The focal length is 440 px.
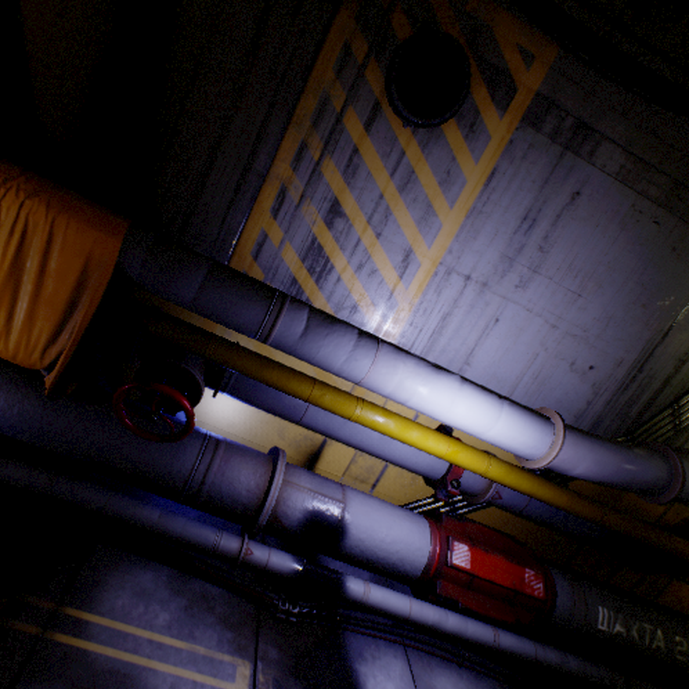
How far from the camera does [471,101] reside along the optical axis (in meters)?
4.58

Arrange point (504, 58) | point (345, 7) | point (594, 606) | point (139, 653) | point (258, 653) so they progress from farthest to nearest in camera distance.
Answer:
point (594, 606) → point (504, 58) → point (345, 7) → point (258, 653) → point (139, 653)

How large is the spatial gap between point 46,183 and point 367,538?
14.1 feet

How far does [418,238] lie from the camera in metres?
4.92

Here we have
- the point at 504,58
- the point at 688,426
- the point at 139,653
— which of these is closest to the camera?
the point at 139,653

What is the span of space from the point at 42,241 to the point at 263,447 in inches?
130

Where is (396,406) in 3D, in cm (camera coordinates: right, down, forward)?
(62, 75, 550)

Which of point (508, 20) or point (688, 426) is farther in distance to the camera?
point (688, 426)

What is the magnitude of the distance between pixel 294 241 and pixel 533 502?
13.2 feet

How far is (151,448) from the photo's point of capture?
394 centimetres

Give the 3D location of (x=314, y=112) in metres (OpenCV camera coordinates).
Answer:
(-0.31, -2.30, 4.40)

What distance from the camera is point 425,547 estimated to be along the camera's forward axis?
15.4ft

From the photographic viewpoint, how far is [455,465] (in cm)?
464

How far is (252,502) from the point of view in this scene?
419 centimetres

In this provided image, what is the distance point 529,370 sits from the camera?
558cm

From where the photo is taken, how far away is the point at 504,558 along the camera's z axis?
16.4 feet

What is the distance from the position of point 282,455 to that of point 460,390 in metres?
1.85

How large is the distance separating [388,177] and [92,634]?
4.67 m

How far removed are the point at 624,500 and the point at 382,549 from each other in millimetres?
3876

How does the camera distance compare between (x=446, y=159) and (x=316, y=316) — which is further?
(x=446, y=159)

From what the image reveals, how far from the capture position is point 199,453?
4.12m

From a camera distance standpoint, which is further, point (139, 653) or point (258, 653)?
point (258, 653)

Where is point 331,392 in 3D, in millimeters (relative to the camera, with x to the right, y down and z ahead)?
(-139, 451, 4188)
